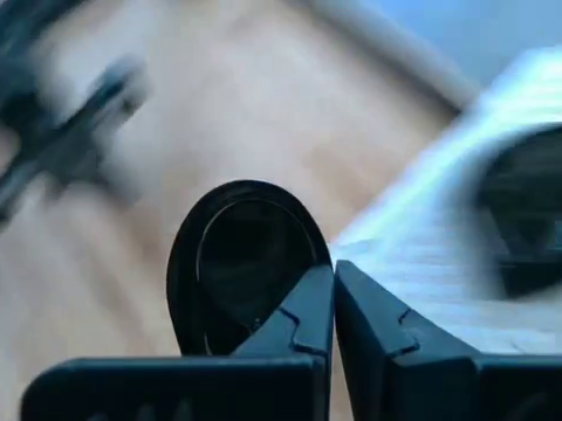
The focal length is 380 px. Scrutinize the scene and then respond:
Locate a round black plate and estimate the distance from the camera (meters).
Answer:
(241,263), 0.115 meters

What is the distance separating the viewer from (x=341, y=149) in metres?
0.414

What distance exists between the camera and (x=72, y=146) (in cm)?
32.5

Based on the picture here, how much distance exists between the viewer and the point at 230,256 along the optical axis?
0.115 meters

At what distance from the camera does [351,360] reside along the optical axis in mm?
81

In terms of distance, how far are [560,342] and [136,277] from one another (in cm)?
36.7

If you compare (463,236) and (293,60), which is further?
(293,60)

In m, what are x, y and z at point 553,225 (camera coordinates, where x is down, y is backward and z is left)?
(0.009, -0.211, -0.159)

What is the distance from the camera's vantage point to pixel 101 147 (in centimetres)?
34.6

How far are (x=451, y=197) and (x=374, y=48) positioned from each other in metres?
0.286

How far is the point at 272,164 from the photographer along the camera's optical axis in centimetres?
42.0

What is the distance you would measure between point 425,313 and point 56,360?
0.369 meters

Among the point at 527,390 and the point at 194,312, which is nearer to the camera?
the point at 527,390

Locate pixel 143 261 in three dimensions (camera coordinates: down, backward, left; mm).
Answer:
(54, -408, 145)

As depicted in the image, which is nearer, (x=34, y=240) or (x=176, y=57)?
(x=34, y=240)

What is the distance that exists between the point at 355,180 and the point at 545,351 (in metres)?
0.241

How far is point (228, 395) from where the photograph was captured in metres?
0.035

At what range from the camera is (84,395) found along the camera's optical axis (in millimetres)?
35
